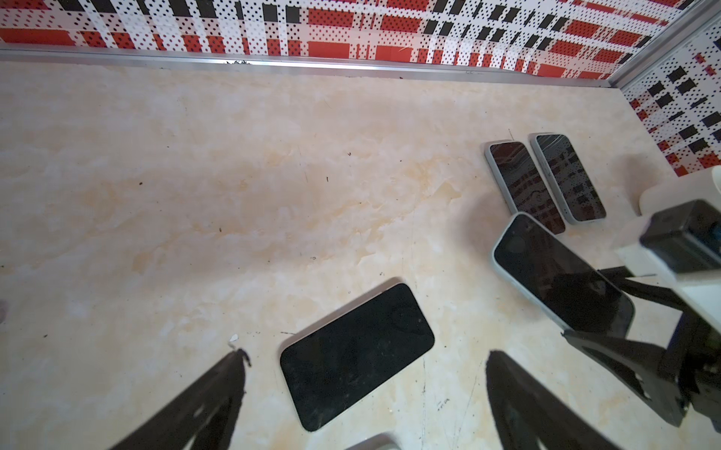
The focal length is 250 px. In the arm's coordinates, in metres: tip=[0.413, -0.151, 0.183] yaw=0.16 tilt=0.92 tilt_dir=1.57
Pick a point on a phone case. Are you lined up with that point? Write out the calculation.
Phone case: pixel (544, 166)
Where the gripper would land, going straight down: (325, 357)
Gap right in the image ≈ 0.327 m
Gap up in the image ≈ 0.250 m
Image right, in the arm's axes = (cos(yaw), sin(yaw)) = (cos(0.16), sin(0.16)) = (0.987, 0.159)
Image up, in the arm's axes = (-sin(yaw), cos(yaw)) = (-0.159, 0.987)
Move = gap right · image right + gap up · image up = 0.327 · (0.987, 0.159) + 0.250 · (-0.159, 0.987) = (0.283, 0.299) m
New position = tip + move = (0.413, -0.151) + (0.283, 0.299) = (0.696, 0.148) m
Distance to move = √(0.283² + 0.299²) = 0.412 m
Lined up (within 0.02 m)? 0.412 ≥ 0.02, so no
